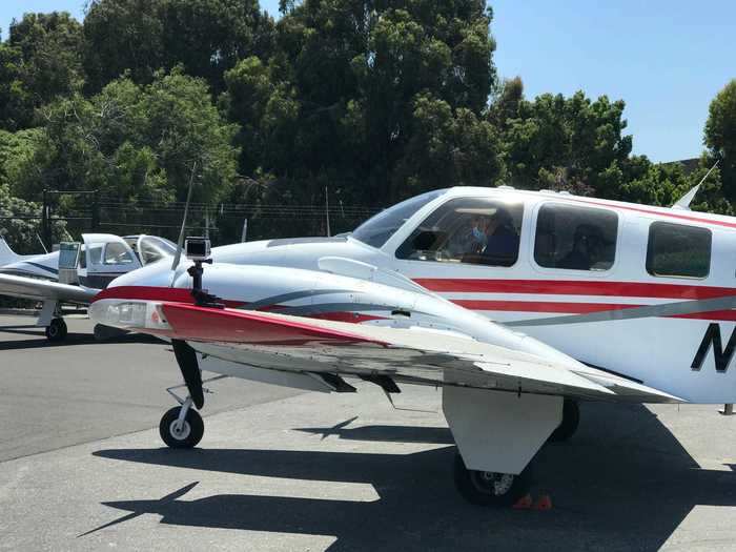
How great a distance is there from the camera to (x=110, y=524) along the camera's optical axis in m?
5.91

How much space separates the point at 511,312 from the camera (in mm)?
7234

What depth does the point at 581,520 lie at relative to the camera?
20.6 feet

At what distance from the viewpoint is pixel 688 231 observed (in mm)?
7281

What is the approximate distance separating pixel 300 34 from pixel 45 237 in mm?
19803

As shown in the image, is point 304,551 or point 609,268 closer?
point 304,551

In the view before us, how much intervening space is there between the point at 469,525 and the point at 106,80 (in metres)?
48.4

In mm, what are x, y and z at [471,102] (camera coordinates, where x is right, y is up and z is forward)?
(4699, 7872, 38938)

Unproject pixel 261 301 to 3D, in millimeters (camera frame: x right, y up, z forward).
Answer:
(-866, -205, 6965)

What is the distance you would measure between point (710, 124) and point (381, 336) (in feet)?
135

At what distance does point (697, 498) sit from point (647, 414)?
388cm

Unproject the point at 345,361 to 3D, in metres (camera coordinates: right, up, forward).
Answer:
(-0.16, -0.59, 5.99)

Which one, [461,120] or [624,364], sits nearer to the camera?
[624,364]

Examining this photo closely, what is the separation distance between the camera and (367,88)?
125ft

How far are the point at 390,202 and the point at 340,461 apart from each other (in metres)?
30.5

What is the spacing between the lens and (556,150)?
128 feet

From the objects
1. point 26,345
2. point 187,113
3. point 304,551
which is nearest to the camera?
point 304,551

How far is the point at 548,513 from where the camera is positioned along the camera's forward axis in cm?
648

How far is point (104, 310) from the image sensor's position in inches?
278

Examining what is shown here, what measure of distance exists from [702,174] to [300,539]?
123 feet

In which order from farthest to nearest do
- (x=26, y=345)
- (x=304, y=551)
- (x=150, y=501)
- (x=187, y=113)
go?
(x=187, y=113) → (x=26, y=345) → (x=150, y=501) → (x=304, y=551)

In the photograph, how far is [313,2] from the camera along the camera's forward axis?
41531 millimetres

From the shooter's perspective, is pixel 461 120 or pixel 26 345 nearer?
pixel 26 345
